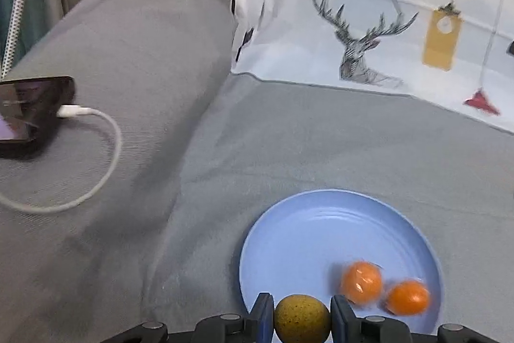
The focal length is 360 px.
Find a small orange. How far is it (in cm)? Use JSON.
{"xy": [408, 297], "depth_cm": 31.3}
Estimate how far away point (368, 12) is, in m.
0.551
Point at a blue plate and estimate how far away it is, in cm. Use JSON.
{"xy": [302, 243], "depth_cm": 35.5}
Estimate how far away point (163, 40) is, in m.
0.300
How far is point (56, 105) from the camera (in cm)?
19.0
